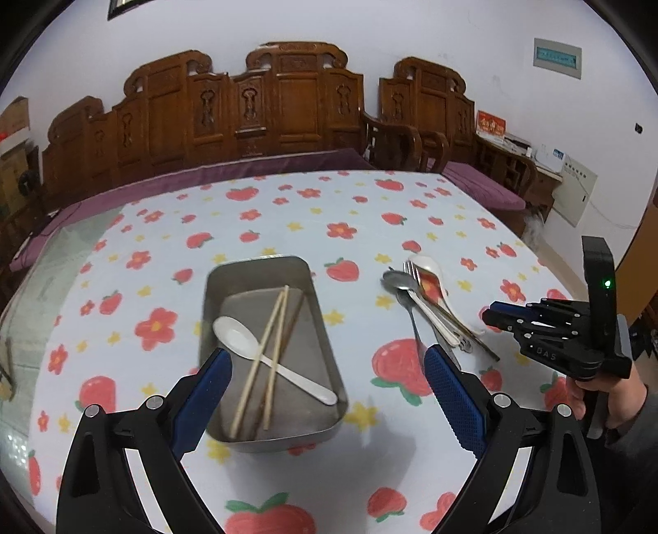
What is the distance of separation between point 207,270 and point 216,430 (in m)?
0.249

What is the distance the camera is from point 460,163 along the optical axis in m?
1.327

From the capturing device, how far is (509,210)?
0.977 meters

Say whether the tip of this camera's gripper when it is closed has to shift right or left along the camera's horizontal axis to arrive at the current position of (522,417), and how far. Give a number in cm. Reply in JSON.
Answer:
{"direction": "right", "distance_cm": 6.2}

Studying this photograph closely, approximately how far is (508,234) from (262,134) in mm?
1152

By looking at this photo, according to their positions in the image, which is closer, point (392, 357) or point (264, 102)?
point (392, 357)

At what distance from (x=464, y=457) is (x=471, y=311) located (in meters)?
0.208

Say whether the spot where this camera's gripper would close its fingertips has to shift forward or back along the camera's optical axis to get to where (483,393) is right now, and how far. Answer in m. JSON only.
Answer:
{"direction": "back", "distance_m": 0.058}

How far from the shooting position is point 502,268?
40.4cm

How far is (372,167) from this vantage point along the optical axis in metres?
1.042

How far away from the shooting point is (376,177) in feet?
2.186

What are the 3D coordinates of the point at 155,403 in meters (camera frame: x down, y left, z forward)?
(0.043, 0.059, 0.063)

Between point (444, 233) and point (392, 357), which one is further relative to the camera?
point (444, 233)

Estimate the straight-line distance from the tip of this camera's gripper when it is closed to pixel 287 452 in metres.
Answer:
0.142

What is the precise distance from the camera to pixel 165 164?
1.014 meters

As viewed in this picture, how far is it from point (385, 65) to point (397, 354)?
1.507m

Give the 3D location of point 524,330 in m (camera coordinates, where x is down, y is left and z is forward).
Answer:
(0.048, -0.185, 0.182)

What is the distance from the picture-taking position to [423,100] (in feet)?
3.731

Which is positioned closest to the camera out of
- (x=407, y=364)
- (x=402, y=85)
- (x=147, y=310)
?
(x=407, y=364)

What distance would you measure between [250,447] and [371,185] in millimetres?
616

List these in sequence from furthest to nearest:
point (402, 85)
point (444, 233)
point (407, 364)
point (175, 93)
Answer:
1. point (402, 85)
2. point (175, 93)
3. point (444, 233)
4. point (407, 364)

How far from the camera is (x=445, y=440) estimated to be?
0.196m

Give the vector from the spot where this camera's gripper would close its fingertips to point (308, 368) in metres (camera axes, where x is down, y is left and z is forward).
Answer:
(0.060, 0.021, 0.125)

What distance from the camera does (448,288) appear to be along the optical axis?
0.358 meters

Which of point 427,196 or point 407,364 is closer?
point 407,364

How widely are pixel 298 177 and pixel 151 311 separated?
501mm

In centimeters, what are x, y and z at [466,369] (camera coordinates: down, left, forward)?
(10.9, -16.6, 25.6)
